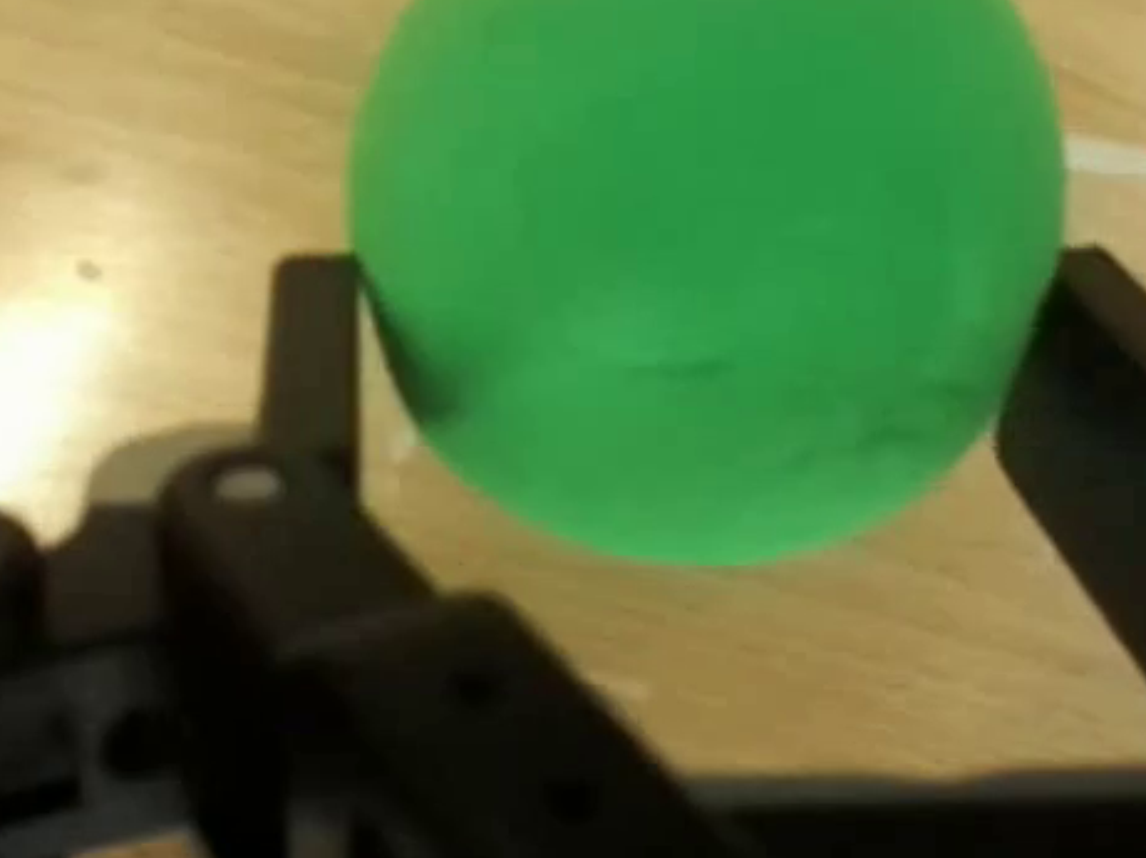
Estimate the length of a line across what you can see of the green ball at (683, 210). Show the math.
True span ≈ 5.8 cm
Endpoints: (350, 210), (1062, 210)
Span in the image = 1062 - 350 = 712 px
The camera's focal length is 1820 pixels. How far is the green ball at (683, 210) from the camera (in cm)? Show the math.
Depth = focal length × true span / span in the image = 1820 × 5.8 / 712 = 14.8 cm
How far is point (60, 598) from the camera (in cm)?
11.9
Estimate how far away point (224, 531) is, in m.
0.114
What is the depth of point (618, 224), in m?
0.140
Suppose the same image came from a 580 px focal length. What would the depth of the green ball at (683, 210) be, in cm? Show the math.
Depth = focal length × true span / span in the image = 580 × 5.8 / 712 = 4.7 cm
